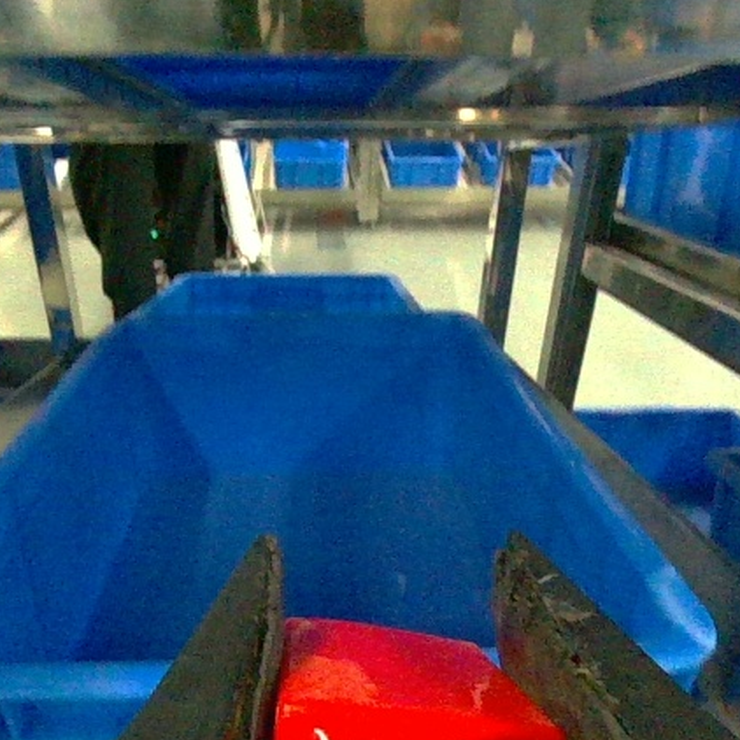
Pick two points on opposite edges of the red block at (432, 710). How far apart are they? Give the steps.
Actual size: about 3.0 cm
Endpoints: (277, 710), (540, 710)
Apparent size = 540 - 277 = 263 px
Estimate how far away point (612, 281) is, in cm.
90.4
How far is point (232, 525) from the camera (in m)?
0.621
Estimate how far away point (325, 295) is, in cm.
106.6
